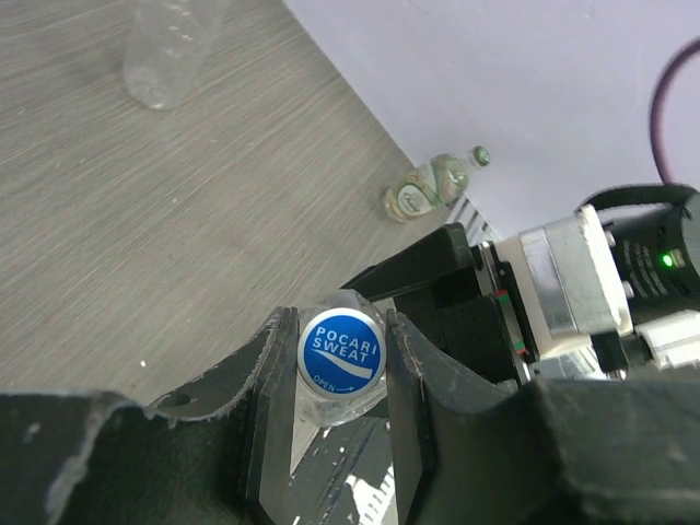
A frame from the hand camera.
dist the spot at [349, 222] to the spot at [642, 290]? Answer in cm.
42.9
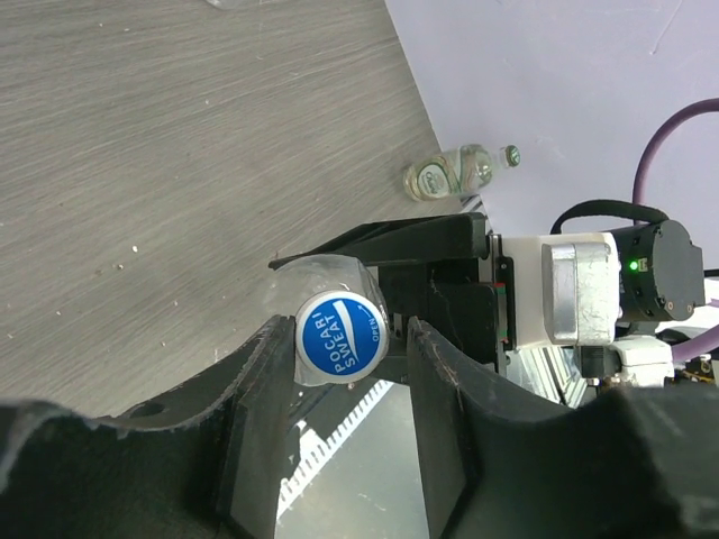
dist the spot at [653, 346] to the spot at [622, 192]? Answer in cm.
57.9
